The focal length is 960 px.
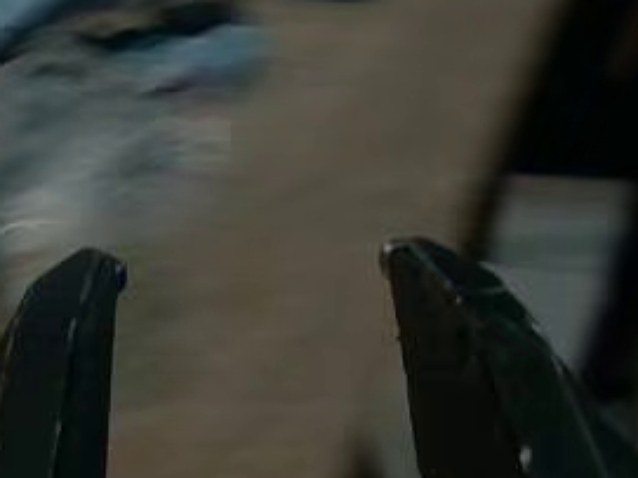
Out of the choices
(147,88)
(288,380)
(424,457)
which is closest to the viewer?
(424,457)

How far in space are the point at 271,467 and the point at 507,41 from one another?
0.214 meters

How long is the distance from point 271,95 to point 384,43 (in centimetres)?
5.7

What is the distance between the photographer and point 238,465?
0.780ft

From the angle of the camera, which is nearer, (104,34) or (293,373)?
(293,373)

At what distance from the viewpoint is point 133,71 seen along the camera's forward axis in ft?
1.133

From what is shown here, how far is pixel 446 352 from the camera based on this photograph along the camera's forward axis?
94mm

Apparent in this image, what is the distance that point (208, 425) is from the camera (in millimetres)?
246

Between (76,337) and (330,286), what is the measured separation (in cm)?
19.7

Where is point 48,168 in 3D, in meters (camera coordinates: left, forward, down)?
(0.085, 0.295, -0.021)

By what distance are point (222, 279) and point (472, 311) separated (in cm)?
19.6

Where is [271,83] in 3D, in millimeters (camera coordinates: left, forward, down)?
(18, 359, -58)

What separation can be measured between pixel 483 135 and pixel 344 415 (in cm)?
12.9

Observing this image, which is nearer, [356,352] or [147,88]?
[356,352]

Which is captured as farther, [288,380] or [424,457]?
[288,380]

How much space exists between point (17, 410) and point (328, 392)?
18.2 centimetres

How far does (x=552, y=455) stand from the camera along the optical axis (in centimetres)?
7.6

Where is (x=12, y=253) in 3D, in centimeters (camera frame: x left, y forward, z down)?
(8.9, 27.4, 0.5)

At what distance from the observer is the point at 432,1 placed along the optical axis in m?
0.407

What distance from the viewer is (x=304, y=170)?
1.048 feet

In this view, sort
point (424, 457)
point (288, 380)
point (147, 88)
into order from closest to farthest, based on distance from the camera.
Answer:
point (424, 457)
point (288, 380)
point (147, 88)

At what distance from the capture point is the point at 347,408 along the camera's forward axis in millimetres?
250

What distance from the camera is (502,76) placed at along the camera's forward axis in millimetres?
366
